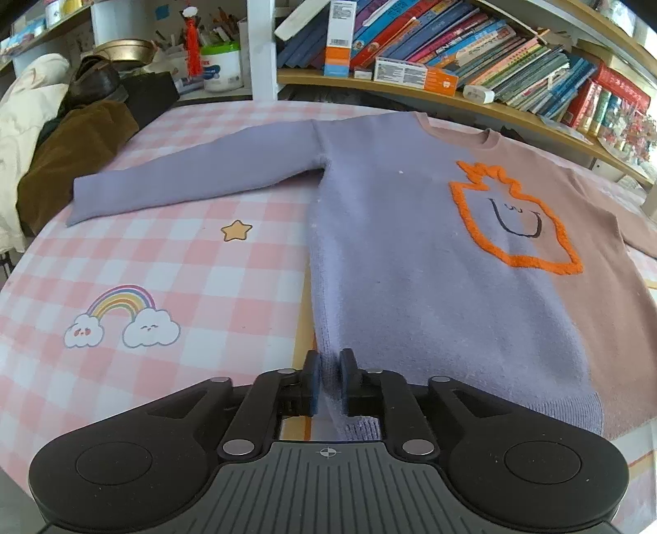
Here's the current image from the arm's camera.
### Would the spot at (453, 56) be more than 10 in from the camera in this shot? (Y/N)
Y.

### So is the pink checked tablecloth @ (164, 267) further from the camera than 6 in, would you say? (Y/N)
Y.

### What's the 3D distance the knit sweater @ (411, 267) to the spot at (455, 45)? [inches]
18.9 in.

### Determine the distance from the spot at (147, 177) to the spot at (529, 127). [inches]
24.4 in.

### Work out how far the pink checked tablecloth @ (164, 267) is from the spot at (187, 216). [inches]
2.4 in.

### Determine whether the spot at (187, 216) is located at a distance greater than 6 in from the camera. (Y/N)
Y.

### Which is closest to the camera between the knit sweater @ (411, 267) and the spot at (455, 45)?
The knit sweater @ (411, 267).

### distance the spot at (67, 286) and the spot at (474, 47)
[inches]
26.9 in.

